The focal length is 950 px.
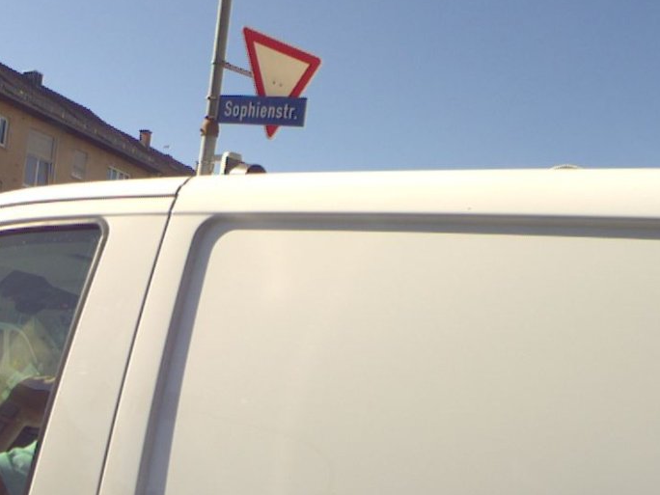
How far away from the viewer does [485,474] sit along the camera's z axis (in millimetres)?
1549

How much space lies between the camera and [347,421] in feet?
5.29

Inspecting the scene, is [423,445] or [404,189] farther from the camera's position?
[423,445]

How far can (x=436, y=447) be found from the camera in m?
1.56

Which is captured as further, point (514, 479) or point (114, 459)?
point (114, 459)

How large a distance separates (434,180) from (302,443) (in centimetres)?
56

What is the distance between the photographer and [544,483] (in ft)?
4.98

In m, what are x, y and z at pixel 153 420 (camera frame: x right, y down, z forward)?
(-0.60, 0.57, 3.21)

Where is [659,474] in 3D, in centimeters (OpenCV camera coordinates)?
(46, 32, 147)

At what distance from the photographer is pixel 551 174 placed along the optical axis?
1.27m

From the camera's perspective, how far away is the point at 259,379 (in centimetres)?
127

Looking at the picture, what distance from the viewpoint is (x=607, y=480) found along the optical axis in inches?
58.6

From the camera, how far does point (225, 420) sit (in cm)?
166

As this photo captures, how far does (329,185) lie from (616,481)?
602mm

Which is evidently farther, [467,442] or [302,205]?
[467,442]

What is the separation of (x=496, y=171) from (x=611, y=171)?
15 centimetres

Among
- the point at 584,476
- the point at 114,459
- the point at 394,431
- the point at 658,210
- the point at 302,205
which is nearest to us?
the point at 658,210

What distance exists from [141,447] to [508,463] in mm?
1991

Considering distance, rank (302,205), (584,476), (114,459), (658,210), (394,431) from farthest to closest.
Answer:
(114,459) → (394,431) → (584,476) → (302,205) → (658,210)

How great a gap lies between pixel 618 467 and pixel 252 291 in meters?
0.60

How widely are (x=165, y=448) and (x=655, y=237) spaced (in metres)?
2.41

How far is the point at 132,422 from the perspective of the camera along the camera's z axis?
10.8 ft

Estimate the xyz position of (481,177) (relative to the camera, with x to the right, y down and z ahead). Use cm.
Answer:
(18, -8, 127)
